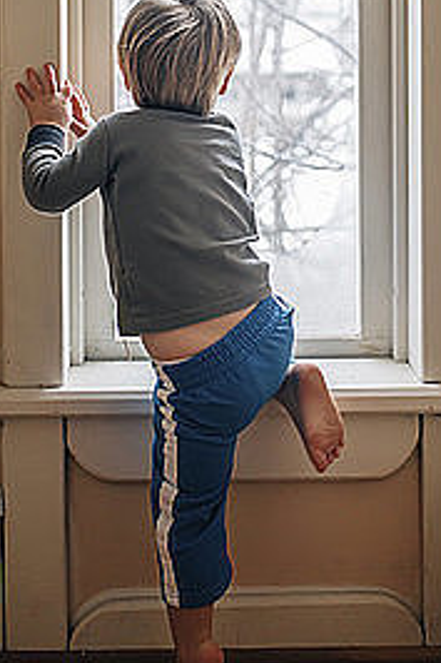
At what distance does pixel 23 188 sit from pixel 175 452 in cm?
47

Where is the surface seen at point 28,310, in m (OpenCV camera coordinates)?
(-0.31, -0.03, 2.42)

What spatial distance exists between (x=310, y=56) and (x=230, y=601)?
3.04 ft

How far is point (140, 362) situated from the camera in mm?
2600

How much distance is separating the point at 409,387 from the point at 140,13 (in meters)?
0.74

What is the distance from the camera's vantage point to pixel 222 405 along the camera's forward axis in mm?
2266

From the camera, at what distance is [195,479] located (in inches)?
90.2

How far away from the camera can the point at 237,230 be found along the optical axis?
2.28 meters

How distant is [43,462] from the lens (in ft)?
8.08

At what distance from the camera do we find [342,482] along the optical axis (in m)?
2.50

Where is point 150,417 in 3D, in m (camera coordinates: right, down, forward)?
(-0.11, 0.14, 2.44)

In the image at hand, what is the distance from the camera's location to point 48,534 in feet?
8.17

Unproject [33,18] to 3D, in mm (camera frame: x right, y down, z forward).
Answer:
(-297, -495, 2342)

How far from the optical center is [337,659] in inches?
99.3

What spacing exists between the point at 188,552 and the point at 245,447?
0.77 ft

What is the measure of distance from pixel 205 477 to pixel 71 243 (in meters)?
0.50

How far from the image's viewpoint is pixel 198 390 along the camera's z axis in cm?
226

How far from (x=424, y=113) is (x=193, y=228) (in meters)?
0.44
